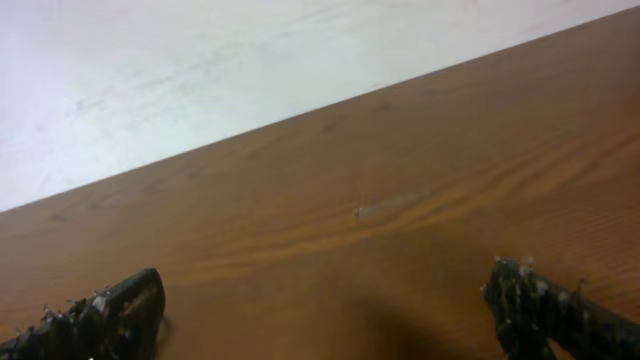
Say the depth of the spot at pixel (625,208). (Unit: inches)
The spot at pixel (625,208) has a depth from the camera of 10.0in.
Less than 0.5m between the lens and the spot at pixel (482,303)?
Yes
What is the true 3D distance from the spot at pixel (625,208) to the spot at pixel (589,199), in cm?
In the real scene, the spot at pixel (625,208) and the spot at pixel (589,199) are separated by 2.2cm, point to point.
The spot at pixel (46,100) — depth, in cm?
The spot at pixel (46,100) has a depth from the camera of 58.1cm.
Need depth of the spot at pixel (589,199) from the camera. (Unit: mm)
From the lens, the spot at pixel (589,199) is about 269mm away.
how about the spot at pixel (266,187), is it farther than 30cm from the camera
Yes
